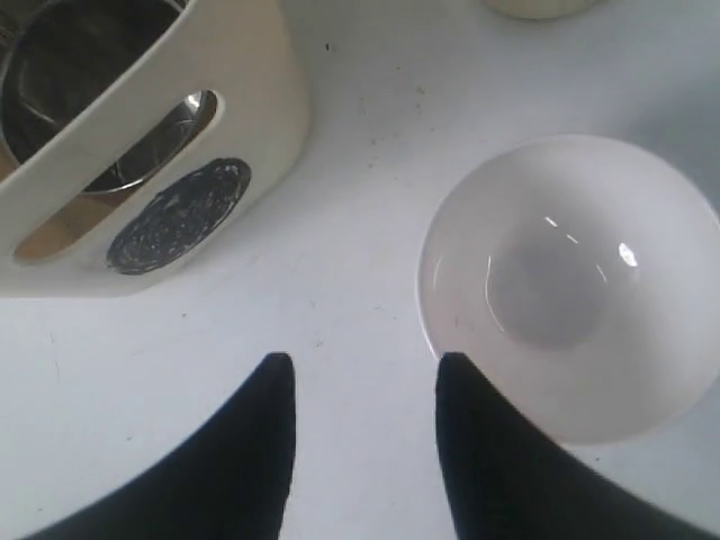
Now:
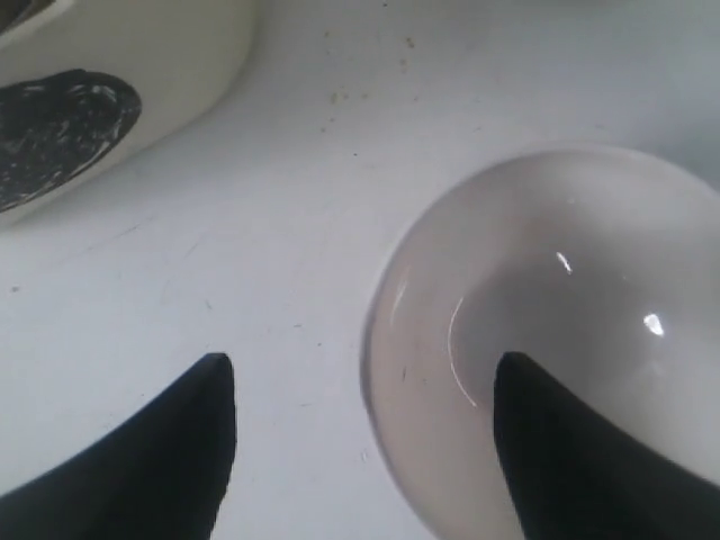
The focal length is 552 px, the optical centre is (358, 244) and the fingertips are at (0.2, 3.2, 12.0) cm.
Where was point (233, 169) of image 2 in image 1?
[313, 206]
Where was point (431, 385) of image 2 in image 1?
[478, 327]
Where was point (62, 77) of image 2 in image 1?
[210, 164]
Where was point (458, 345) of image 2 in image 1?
[493, 295]
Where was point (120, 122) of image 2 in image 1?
[239, 186]
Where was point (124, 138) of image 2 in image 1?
[242, 197]
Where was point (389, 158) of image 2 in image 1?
[418, 174]
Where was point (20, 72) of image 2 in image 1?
[190, 167]
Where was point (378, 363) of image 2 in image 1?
[434, 317]
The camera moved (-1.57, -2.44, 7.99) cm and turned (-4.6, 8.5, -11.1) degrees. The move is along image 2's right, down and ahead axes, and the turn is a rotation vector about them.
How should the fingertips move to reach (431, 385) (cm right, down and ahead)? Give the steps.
Same point in image 1: (478, 327)
Lens distortion: small
Corrected for the turn = (478, 327) rotated by (4.6, -8.5, 11.1) degrees = (381, 294)
Parallax in y = 294 − 385 = -91 px
Pixels from centre = 294 − 244 = 50 px
Depth = (focal length × move down − pixels from centre × move ahead) ÷ parallax = (552 × (-2.44) − 50 × 7.99) ÷ (-91) = (-1346.88 − 399.5) ÷ (-91) = -1746.38 ÷ (-91) = 19.2 cm
Right of the camera = (x − centre x) × depth ÷ focal length = (431 − 358) × 19.2 ÷ 552 = 2.5 cm
Down from the camera = (y − centre y) × depth ÷ focal length = (385 − 244) × 19.2 ÷ 552 = 4.9 cm
Offset = (right, down, depth) − fingertips = (2.5, 4.9, 19.2) − (0.2, 3.2, 12.0) = (2.3, 1.7, 7.2) cm
Is that point where the fingertips would close? no
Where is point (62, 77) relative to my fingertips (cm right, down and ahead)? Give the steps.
Same point in image 1: (210, 164)
Lens distortion: small
Corrected for the turn = (210, 164) rotated by (4.6, -8.5, 11.1) degrees = (139, 76)
Parallax in x = 139 − 62 = 77 px
Pixels from centre = 139 − 358 = -219 px
Depth = (focal length × move right − pixels from centre × move ahead) ÷ parallax = (552 × (-1.57) − (-219) × 7.99) ÷ 77 = (-866.64 − (-1749.81)) ÷ 77 = 883.17 ÷ 77 = 11.5 cm
Right of the camera = (x − centre x) × depth ÷ focal length = (62 − 358) × 11.5 ÷ 552 = -6.2 cm
Down from the camera = (y − centre y) × depth ÷ focal length = (77 − 244) × 11.5 ÷ 552 = -3.5 cm
Offset = (right, down, depth) − fingertips = (-6.2, -3.5, 11.5) − (0.2, 3.2, 12.0) = (-6.4, -6.7, -0.5) cm
Is that point where the fingertips would close? no
